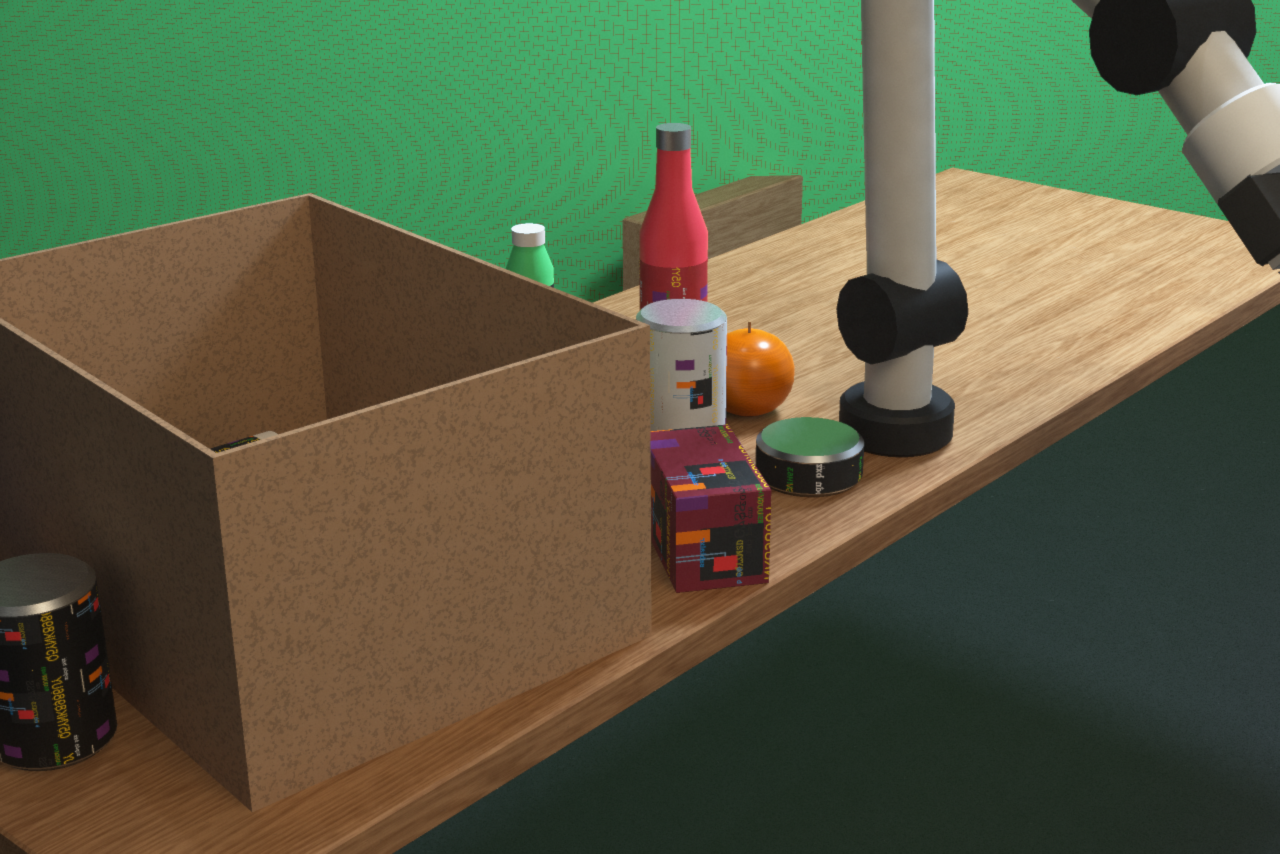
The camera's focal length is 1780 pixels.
For this image, determine the depth of the can at [810, 456]. Measure in m. Tell me briefly.
About 1.37m from the camera.
Check whether the distance from the camera to the spot at [668, 43] is below 9m.
Yes
checking depth order, the box at [708, 509] or the spot at [656, 317] nearer the camera? Answer in a sentence.
That would be the box at [708, 509].
Checking: how far is the can at [810, 456] from the box at [708, 509] in m? Tell me briefly.
Around 0.17m, point to point.
